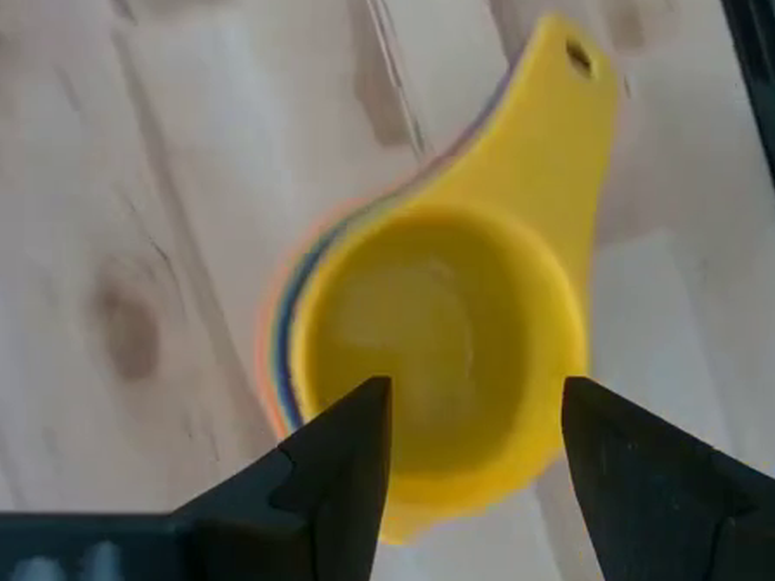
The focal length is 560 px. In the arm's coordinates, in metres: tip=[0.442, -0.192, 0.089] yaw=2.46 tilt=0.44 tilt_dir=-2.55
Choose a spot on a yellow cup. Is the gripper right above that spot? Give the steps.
Yellow cup: pixel (430, 344)
Spot straight below the gripper: (453, 389)
Offset right in the picture ≈ -0.006 m
Offset up in the picture ≈ 0.012 m
Picture right, in the arm's axes = (cos(yaw), sin(yaw)) = (cos(2.46), sin(2.46)) = (-0.777, 0.630)
Picture up, in the arm's axes = (-sin(yaw), cos(yaw)) = (-0.630, -0.777)
Move = offset right × picture right + offset up × picture up = -0.006 × (-0.777, 0.630) + 0.012 × (-0.630, -0.777) = (-0.003, -0.013) m
Target = tip + move = (0.442, -0.192) + (-0.003, -0.013) = (0.439, -0.205) m
Length of the move = √((-0.003)² + (-0.013)²) = 0.013 m
Lined up (within 0.02 m)? 0.013 < 0.02, so yes
